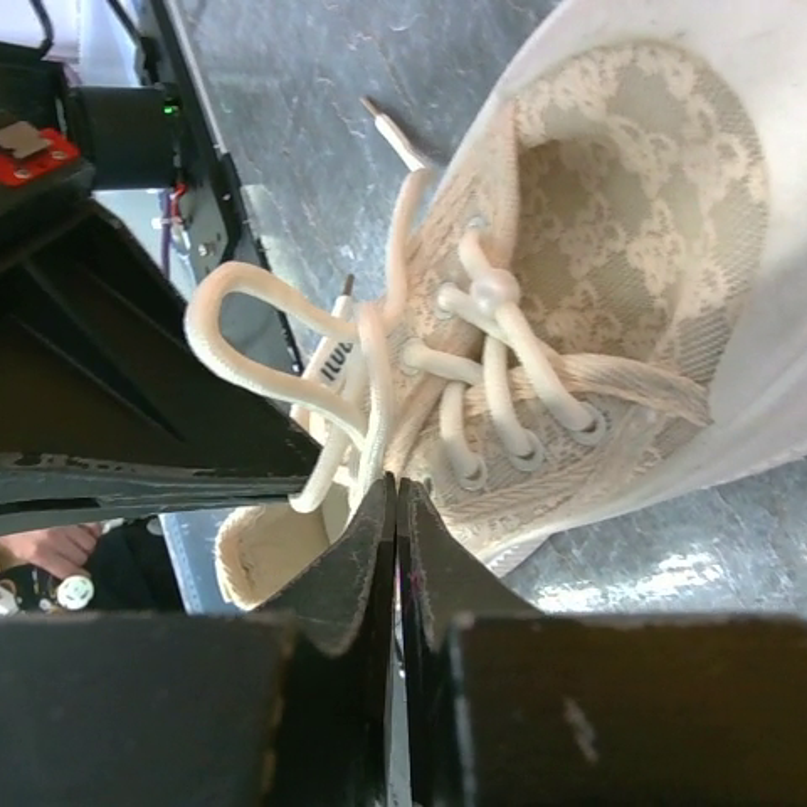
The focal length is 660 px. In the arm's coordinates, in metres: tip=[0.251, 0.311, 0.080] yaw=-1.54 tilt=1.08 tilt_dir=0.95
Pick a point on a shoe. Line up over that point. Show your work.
Shoe: at (669, 278)
Spot straight below the gripper: (605, 435)
Error right in the picture: about 0.042 m
Error up in the picture: about 0.050 m
Picture right, in the arm's axes = (cos(yaw), sin(yaw)) = (cos(-1.54), sin(-1.54)) = (0.031, -1.000)
Picture up, in the arm's axes = (-sin(yaw), cos(yaw)) = (1.000, 0.031)
Move = error right * picture right + error up * picture up = 0.042 * (0.031, -1.000) + 0.050 * (1.000, 0.031) = (0.051, -0.040) m
New position = tip + move = (0.251, 0.311) + (0.051, -0.040) = (0.302, 0.271) m
Distance to move = sqrt(0.051^2 + (-0.040)^2) = 0.065 m
Lined up before moving (within 0.02 m)? 0.065 >= 0.02, so no
